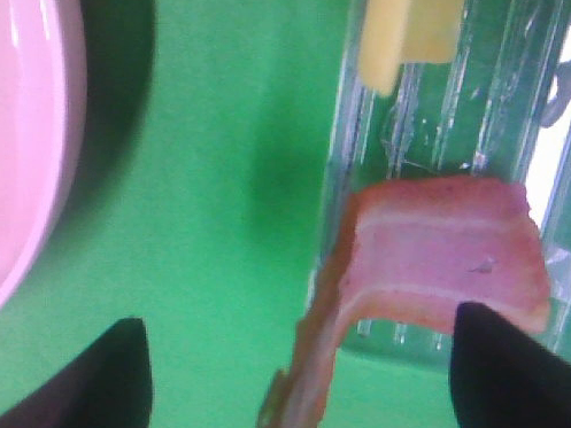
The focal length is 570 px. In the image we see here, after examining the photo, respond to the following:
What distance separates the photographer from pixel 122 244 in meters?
0.182

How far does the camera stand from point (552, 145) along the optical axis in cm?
15.4

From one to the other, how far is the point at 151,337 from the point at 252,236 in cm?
5.2

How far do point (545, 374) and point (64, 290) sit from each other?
0.152 m

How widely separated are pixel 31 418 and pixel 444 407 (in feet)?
0.463

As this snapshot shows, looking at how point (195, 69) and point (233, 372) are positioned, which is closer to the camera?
point (195, 69)

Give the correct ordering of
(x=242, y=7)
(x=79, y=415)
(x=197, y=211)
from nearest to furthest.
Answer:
(x=79, y=415) < (x=242, y=7) < (x=197, y=211)

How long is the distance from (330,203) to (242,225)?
2.8 centimetres

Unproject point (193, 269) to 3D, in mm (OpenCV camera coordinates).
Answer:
(-29, 17, 182)

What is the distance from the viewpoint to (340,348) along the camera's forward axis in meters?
0.184

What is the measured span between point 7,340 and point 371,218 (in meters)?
0.134

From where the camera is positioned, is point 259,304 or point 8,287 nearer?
point 8,287

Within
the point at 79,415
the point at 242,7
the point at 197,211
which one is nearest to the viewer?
the point at 79,415

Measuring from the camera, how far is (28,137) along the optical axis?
0.545ft

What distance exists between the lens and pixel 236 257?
179 mm

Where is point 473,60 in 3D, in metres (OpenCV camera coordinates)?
(0.049, -0.040, 0.150)

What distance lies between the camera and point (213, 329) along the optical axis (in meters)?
0.189

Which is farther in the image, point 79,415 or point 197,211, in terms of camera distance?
point 197,211

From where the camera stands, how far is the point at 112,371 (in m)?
0.099

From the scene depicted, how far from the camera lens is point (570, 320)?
0.171 m

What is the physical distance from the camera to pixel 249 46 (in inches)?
6.15

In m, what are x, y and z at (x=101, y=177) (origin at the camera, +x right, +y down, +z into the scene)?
(-0.056, -0.011, 0.175)

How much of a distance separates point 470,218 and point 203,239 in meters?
0.079
